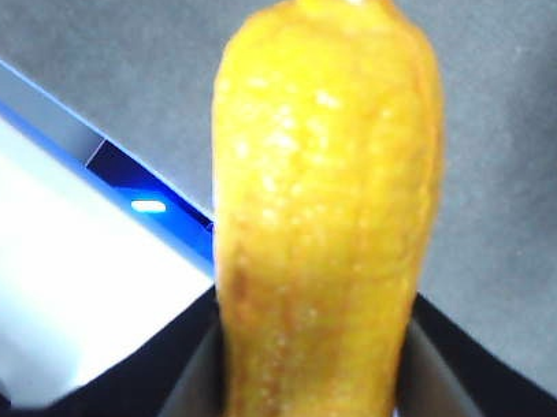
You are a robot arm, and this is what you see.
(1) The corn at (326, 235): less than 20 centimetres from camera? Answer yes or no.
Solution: Yes.
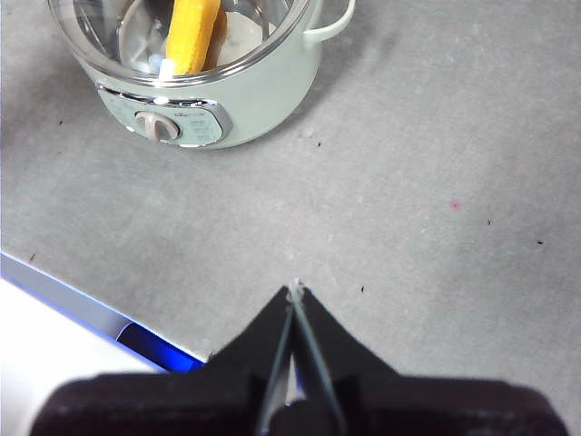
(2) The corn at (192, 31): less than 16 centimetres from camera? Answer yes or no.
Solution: No.
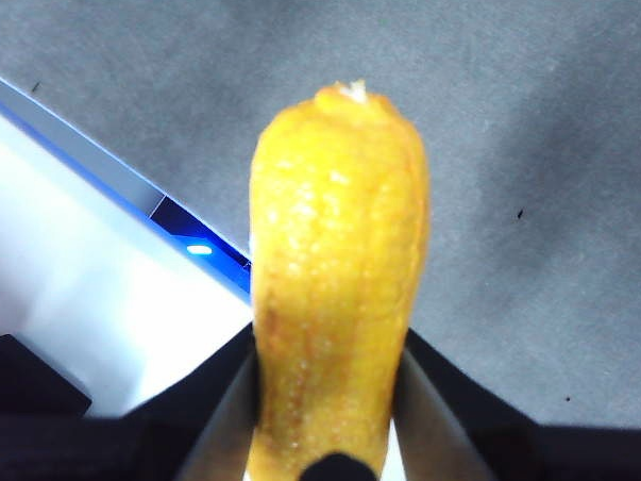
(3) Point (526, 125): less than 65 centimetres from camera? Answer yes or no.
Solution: Yes.
